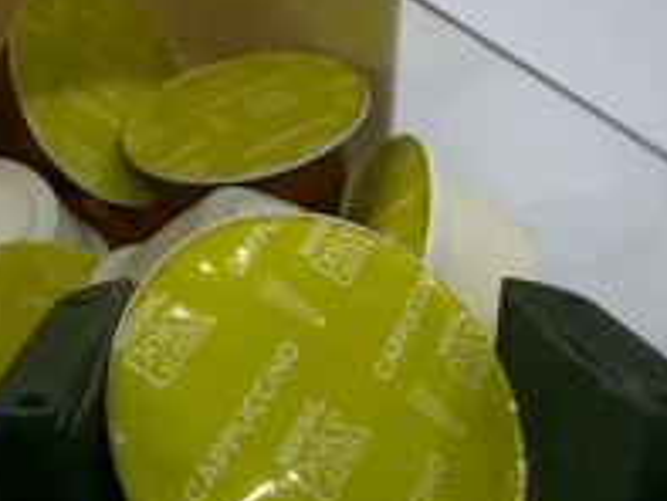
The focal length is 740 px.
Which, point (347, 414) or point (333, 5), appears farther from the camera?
point (333, 5)

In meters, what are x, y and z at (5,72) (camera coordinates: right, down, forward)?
(-0.069, -0.037, 0.150)

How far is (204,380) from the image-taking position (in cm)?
8.2

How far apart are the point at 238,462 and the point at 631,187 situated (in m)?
0.306

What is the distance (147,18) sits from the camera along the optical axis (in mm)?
177

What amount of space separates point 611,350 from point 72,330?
0.203 feet

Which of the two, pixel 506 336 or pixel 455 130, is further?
pixel 455 130

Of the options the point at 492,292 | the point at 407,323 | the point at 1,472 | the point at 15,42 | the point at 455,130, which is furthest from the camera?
the point at 455,130

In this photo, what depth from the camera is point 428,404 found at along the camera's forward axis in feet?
0.291

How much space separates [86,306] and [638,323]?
0.820 feet

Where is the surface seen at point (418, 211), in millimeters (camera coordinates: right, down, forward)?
(14, -6, 124)

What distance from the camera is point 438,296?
9.5cm

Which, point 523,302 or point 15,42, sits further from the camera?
point 15,42

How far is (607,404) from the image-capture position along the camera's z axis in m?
0.078

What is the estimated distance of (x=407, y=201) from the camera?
133 mm

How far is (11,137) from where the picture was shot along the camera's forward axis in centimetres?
15.1

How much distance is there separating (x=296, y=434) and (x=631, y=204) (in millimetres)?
292

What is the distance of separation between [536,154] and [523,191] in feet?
0.092

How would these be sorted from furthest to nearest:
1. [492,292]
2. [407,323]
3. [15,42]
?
1. [15,42]
2. [492,292]
3. [407,323]

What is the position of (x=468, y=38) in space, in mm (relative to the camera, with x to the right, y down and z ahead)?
(76, -121, 438)

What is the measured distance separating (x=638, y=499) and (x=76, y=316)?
0.215 ft

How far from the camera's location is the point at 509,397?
93 millimetres

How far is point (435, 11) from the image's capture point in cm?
45.0
